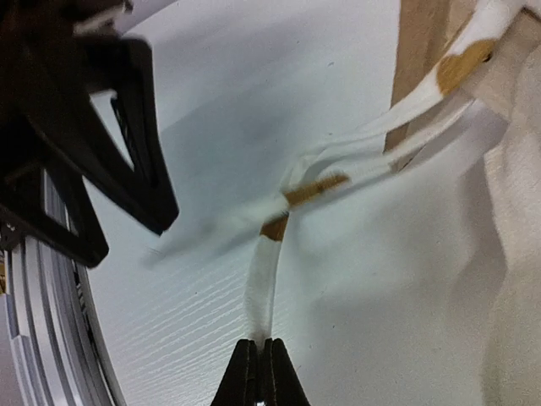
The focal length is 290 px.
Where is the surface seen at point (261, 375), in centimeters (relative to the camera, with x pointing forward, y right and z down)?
(7.6, -0.1, 5.1)

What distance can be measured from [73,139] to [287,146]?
5.68 inches

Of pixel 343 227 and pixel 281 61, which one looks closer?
pixel 343 227

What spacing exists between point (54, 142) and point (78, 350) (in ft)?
0.596

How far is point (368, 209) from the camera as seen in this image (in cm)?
16.5

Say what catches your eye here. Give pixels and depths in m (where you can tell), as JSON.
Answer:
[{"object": "end board", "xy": [423, 68], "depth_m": 0.092}, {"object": "white tie string", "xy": [269, 279]}]

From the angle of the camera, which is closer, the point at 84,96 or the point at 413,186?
the point at 84,96

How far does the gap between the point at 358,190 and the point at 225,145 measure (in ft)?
0.334

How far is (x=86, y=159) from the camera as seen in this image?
0.261 ft

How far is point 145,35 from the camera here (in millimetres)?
330

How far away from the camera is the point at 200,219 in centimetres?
19.2

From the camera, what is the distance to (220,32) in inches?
10.95

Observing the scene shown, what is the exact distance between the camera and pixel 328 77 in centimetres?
21.2

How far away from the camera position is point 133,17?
1.175ft

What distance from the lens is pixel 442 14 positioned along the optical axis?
0.070 meters

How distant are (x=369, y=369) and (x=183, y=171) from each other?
0.181 m

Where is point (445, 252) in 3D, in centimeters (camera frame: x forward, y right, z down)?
(14.3, 10.3, 2.8)

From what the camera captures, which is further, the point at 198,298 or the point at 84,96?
the point at 198,298
